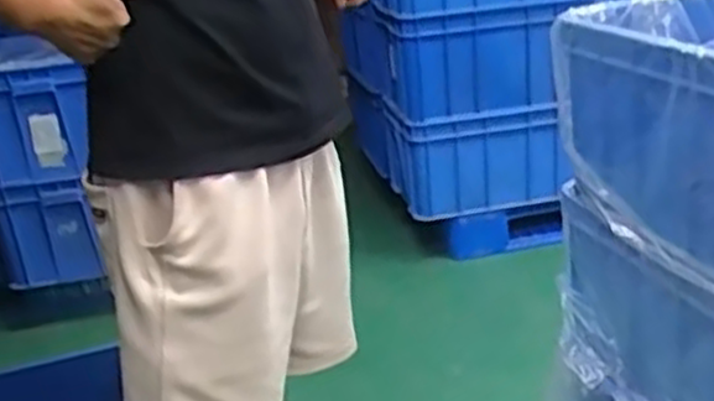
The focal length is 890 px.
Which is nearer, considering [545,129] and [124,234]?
[124,234]

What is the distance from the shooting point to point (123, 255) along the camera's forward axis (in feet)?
3.55

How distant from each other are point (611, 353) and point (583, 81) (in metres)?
0.47

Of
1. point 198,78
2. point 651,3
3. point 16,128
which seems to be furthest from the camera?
point 16,128

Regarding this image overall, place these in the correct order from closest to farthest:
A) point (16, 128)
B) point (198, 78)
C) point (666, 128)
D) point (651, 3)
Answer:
point (198, 78)
point (666, 128)
point (651, 3)
point (16, 128)

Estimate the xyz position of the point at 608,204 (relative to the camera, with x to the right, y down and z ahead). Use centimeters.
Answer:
(40.6, 0.7, 142.4)

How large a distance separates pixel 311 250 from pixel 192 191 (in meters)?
0.28

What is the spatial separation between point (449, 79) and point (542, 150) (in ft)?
1.26

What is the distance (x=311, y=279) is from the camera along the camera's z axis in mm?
1301

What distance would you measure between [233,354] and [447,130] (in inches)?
71.62

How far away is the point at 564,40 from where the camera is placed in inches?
59.62

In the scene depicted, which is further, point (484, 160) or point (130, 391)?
point (484, 160)

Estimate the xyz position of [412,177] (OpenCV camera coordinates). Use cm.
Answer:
(18.8, -7.5, 298.9)

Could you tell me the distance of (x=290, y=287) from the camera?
117.6cm

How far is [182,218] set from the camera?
1074 mm

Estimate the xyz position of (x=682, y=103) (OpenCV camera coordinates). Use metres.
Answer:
(0.442, -0.132, 1.198)

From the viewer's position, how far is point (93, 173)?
3.663 ft

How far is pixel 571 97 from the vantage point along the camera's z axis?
1578 millimetres

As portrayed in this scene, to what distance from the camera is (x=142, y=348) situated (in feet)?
3.67

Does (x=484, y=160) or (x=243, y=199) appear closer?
(x=243, y=199)

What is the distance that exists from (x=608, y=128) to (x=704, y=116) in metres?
0.27

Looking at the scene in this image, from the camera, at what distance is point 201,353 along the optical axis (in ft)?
3.64

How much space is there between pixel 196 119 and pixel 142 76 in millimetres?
76
